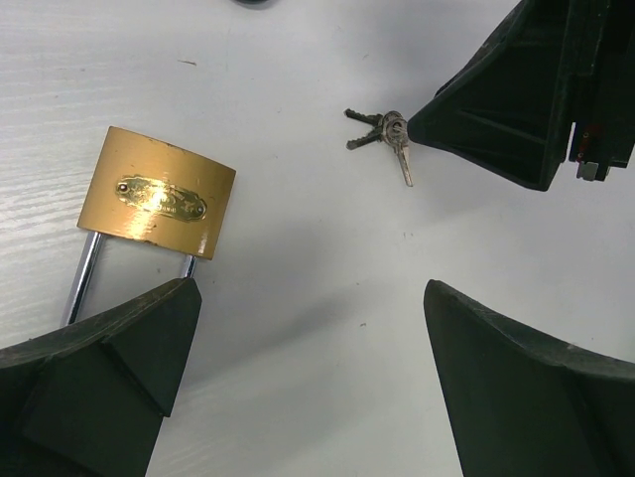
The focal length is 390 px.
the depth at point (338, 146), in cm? 22.8 cm.
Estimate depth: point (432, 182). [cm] Somewhere near 26.1 cm.
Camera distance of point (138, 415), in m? It's 0.104 m away.
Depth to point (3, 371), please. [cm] 6.2 cm.
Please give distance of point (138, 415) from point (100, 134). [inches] Roughly 5.0 in in a straight line.
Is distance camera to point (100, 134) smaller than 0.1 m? No
